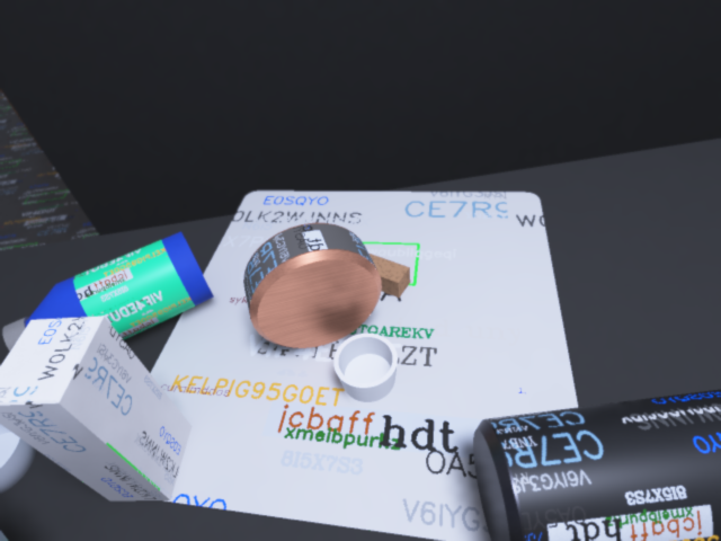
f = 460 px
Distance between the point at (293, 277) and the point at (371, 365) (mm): 80
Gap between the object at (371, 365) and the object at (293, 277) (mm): 14
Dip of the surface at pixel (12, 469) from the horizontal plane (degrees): 84
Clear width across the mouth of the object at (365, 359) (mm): 33
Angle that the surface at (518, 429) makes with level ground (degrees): 29
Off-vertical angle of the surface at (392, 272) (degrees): 89
